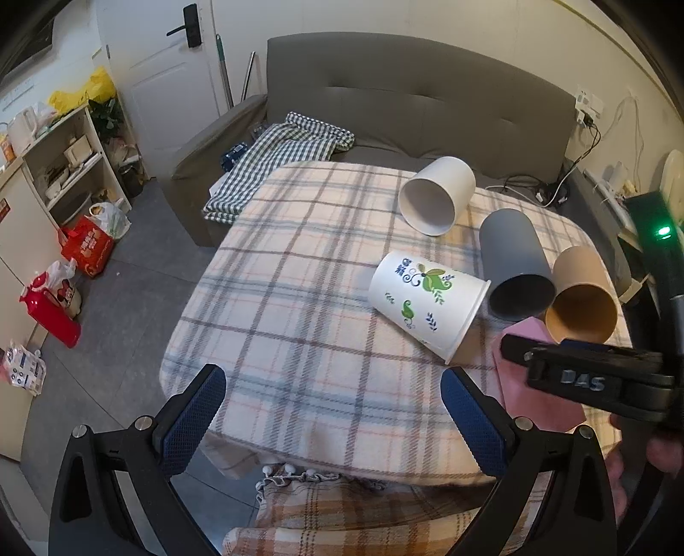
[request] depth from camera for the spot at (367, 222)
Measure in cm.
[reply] 29.9 cm
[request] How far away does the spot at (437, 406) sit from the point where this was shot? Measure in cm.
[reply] 17.9 cm
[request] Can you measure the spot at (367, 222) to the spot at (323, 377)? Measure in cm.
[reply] 18.6 cm
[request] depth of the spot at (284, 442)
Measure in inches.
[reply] 6.6 in
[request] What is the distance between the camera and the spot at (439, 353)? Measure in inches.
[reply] 7.0 in
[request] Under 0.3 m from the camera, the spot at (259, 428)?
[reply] yep
